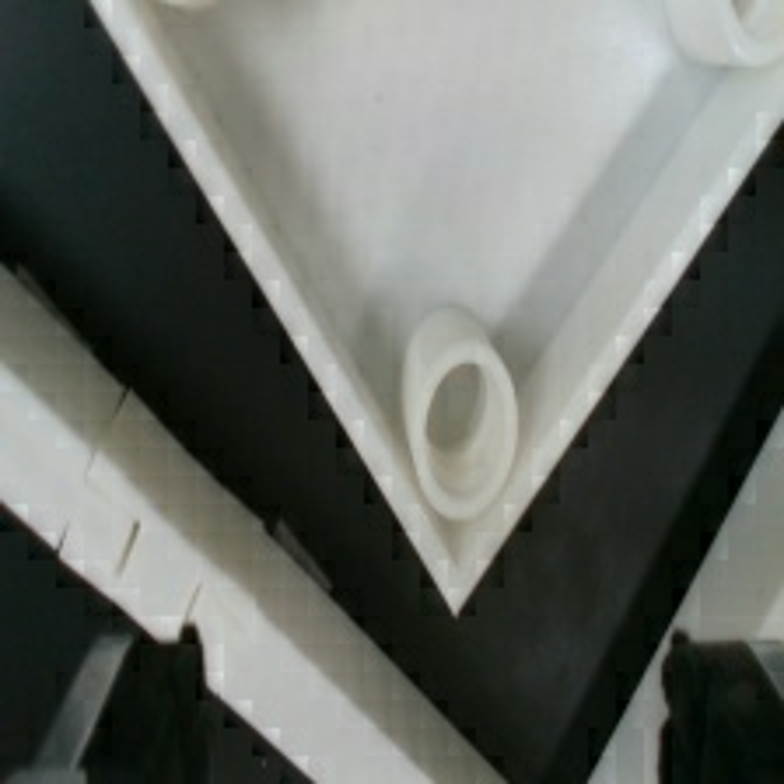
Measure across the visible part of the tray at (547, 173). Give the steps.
True size ≈ 14.0 cm
Opposite edges: (276, 306), (691, 59)
Apparent size = √((691 - 276)² + (306 - 59)²) = 483 px
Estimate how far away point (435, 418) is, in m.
0.189
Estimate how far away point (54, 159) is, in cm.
16.0
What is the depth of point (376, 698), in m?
0.184
